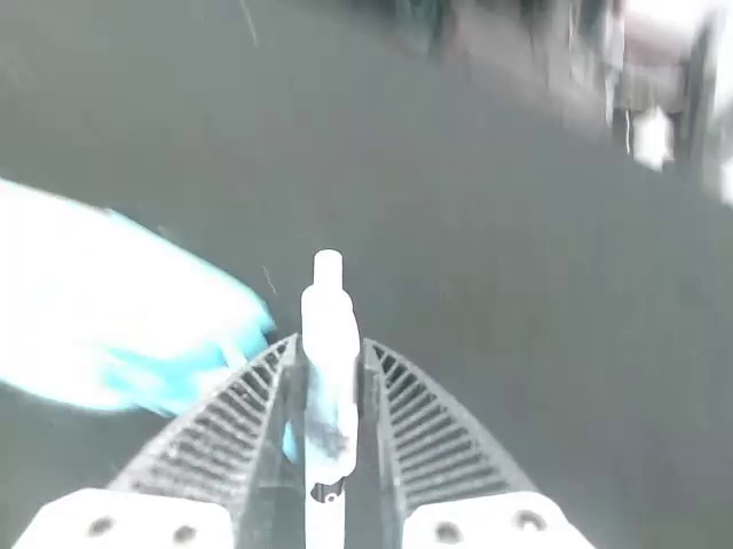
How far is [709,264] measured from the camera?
393 mm

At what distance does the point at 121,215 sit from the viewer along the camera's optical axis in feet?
1.158

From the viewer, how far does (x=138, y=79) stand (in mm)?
399

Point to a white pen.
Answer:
(326, 293)

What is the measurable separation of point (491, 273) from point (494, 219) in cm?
4.5

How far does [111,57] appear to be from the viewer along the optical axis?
0.403 m

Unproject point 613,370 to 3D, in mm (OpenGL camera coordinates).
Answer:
(171, -69, -353)

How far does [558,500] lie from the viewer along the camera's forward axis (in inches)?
12.42

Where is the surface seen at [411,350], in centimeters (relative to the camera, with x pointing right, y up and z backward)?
(3.4, -5.5, -34.1)

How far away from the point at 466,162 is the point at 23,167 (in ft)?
1.042

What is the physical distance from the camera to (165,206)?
0.360 meters

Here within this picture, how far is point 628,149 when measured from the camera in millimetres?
428

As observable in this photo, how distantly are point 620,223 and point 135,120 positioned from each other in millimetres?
372

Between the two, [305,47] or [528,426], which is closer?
[528,426]

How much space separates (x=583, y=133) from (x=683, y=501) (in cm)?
27.8

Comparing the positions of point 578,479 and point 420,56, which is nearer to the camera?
point 578,479

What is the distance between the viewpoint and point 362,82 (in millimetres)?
424
